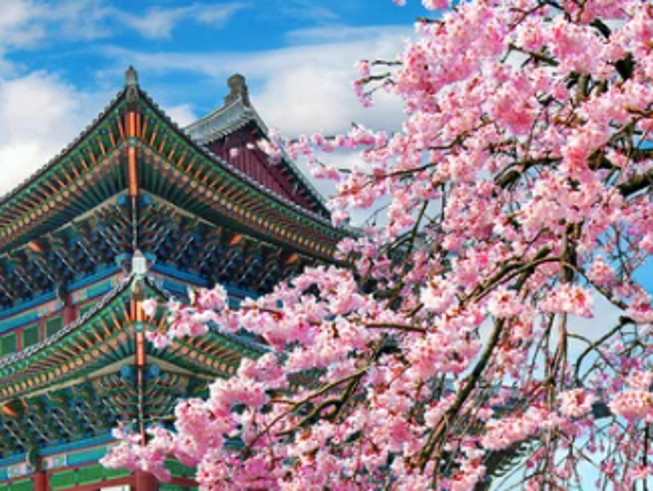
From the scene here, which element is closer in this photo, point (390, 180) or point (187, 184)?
point (390, 180)

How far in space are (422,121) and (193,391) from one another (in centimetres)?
1411

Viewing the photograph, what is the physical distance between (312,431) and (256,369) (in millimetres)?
850

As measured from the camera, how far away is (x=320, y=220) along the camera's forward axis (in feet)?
84.7

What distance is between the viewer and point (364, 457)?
7.40m

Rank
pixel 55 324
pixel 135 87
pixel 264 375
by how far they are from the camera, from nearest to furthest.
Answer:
pixel 264 375 → pixel 135 87 → pixel 55 324

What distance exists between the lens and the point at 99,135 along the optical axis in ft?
69.5

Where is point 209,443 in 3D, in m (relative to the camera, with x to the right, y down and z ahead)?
(-0.74, 1.27, 7.27)

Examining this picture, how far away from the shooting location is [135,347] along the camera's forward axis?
1991cm

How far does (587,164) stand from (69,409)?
17.0m

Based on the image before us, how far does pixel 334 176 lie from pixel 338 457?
2281mm

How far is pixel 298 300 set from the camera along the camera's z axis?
7.95 metres

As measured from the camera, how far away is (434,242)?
854 centimetres

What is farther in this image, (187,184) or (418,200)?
(187,184)

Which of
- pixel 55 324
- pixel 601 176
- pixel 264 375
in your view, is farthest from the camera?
pixel 55 324

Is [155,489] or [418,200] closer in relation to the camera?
[418,200]

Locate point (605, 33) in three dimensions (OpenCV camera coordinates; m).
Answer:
(1.80, -1.37, 7.63)

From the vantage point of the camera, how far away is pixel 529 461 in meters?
6.32

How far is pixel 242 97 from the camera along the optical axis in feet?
99.8

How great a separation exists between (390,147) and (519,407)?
9.04 ft

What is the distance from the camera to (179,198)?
22.9m

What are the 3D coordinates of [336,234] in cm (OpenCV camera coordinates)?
(22, -25, 2652)

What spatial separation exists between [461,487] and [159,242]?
17.2m
